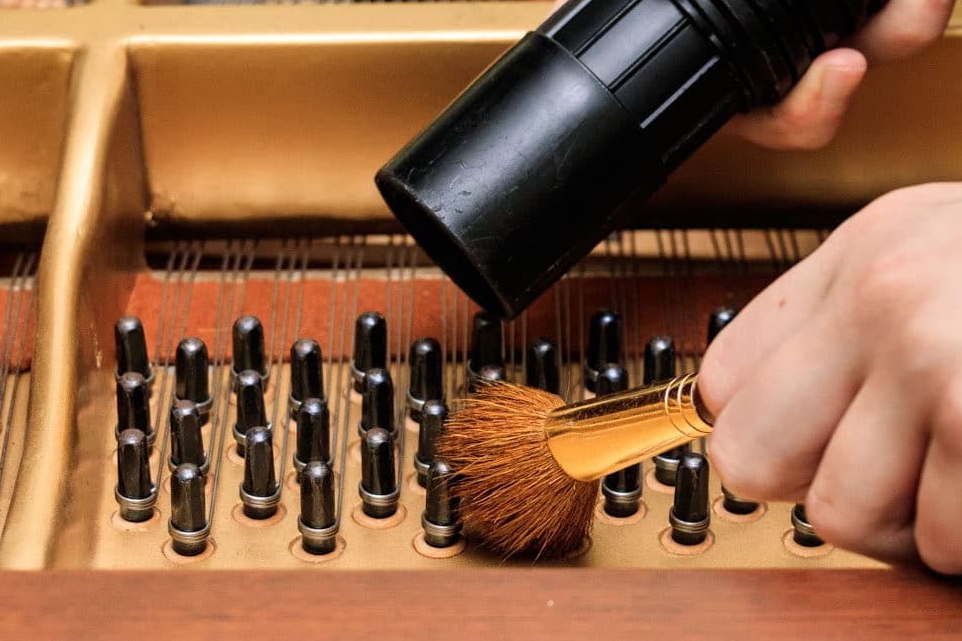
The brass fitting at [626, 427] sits 57.7 cm from the camera.
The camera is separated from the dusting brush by 59.3 cm.
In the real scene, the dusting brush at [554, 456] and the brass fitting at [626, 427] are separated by 2.3 cm, point to point.
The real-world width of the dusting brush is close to 3.6 cm.
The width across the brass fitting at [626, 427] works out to 1.4 cm.
